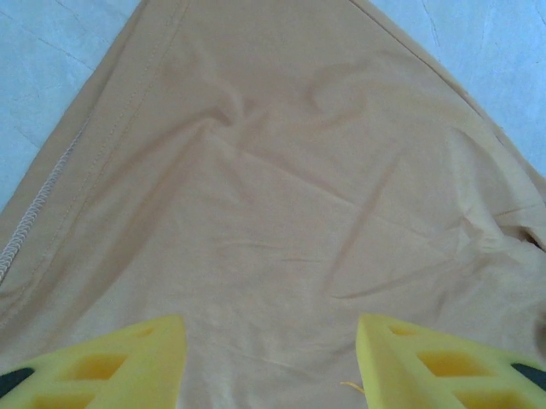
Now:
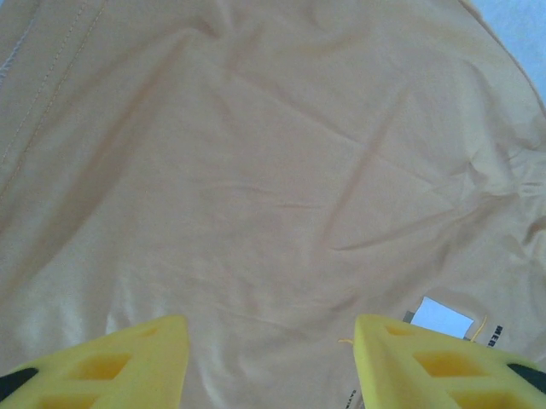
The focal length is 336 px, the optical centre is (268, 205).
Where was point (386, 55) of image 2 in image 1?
[380, 128]
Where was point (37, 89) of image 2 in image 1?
[89, 171]
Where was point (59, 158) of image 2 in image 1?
[102, 223]
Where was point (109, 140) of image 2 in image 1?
[142, 208]
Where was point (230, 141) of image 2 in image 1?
[242, 206]
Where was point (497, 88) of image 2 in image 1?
[487, 150]
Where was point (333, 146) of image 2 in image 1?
[332, 207]
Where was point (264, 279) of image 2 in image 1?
[270, 325]
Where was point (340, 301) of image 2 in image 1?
[341, 345]
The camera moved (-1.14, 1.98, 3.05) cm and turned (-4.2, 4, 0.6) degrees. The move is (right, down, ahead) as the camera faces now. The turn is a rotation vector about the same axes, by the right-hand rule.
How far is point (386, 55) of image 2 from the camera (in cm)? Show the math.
Match in image 1: (380, 128)
Lens distortion: small
With the camera's turn undone = (380, 128) rotated by (4.2, -4, -0.6) degrees = (355, 102)
Shift in y = 102 - 55 = 47 px
Pixels from centre = 102 - 205 = -103 px
Depth = (focal length · move down - pixels from centre · move ahead) / shift = (336 · 1.98 - (-103) · 3.05) / 47 = (665.28 - (-314.15)) / 47 = 979.43 / 47 = 20.8 cm
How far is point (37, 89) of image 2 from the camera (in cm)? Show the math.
Match in image 1: (89, 171)
Lens distortion: small
With the camera's turn undone = (89, 171) rotated by (4.2, -4, -0.6) degrees = (55, 146)
Shift in y = 146 - 89 = 57 px
Pixels from centre = 146 - 205 = -59 px
Depth = (focal length · move down - pixels from centre · move ahead) / shift = (336 · 1.98 - (-59) · 3.05) / 57 = (665.28 - (-179.95)) / 57 = 845.23 / 57 = 14.8 cm
